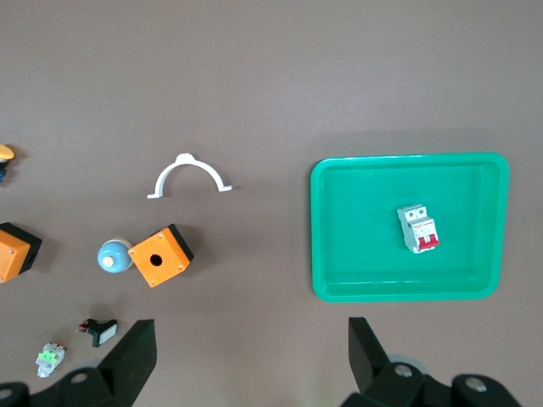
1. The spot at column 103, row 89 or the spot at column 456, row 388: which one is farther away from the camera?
Farther: the spot at column 103, row 89
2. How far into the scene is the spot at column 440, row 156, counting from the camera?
Approximately 549 mm.
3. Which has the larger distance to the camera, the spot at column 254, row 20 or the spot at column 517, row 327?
The spot at column 517, row 327, by depth.
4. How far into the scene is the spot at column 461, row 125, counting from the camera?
I'd say 559 mm.
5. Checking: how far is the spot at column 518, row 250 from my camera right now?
The camera is 595 mm from the spot at column 518, row 250.
